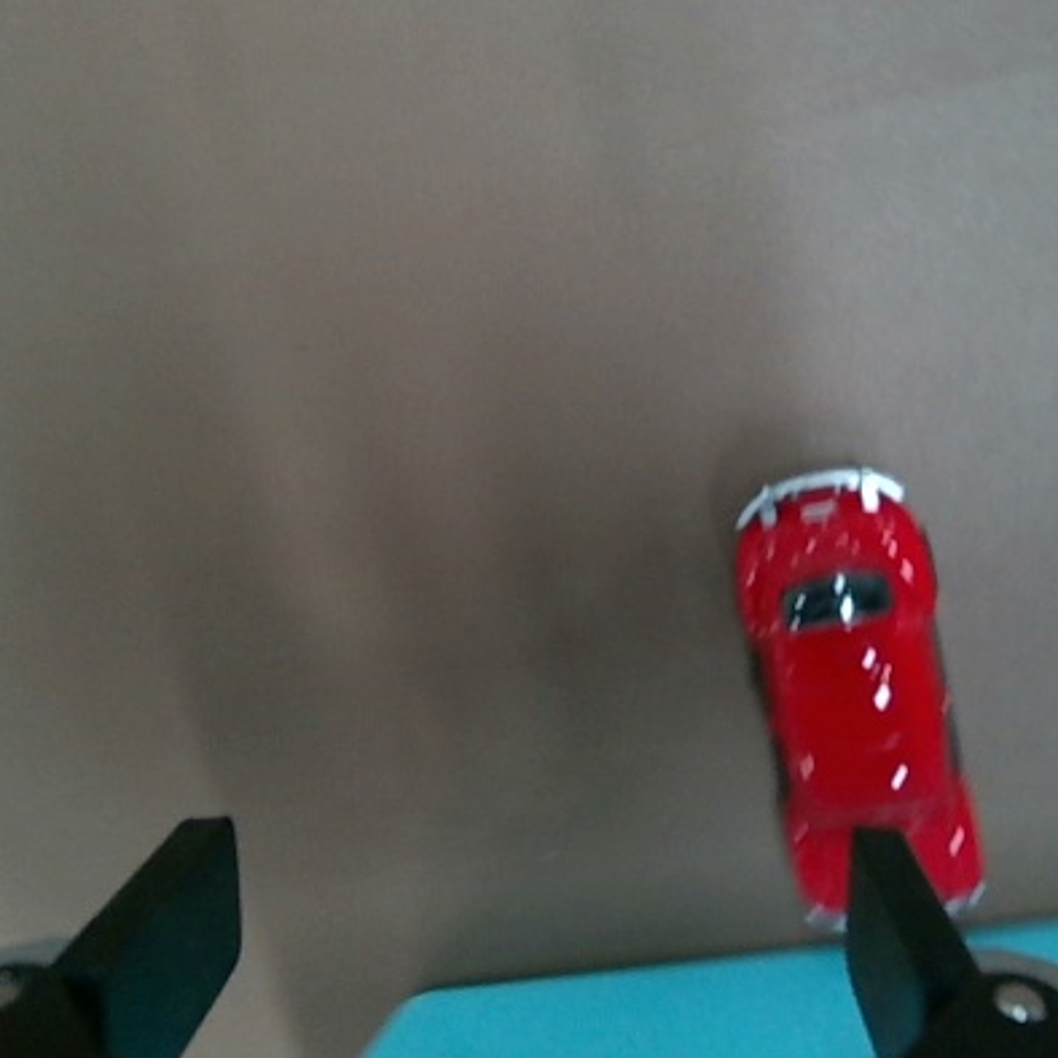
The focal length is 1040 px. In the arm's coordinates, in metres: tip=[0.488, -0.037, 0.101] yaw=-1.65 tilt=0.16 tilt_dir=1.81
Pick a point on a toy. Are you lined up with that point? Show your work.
Toy: pixel (833, 557)
Spot straight below the gripper: (638, 636)
Error right in the picture ≈ 0.047 m
Error up in the picture ≈ 0.028 m
Picture right, in the arm's axes = (cos(yaw), sin(yaw)) = (cos(-1.65), sin(-1.65)) = (-0.079, -0.997)
Picture up, in the arm's axes = (-sin(yaw), cos(yaw)) = (0.997, -0.079)
Move = error right · picture right + error up · picture up = 0.047 · (-0.079, -0.997) + 0.028 · (0.997, -0.079) = (0.024, -0.049) m
New position = tip + move = (0.488, -0.037) + (0.024, -0.049) = (0.512, -0.086) m
Distance to move = √(0.024² + (-0.049)²) = 0.055 m
Lined up (within 0.02 m)? 0.055 ≥ 0.02, so no
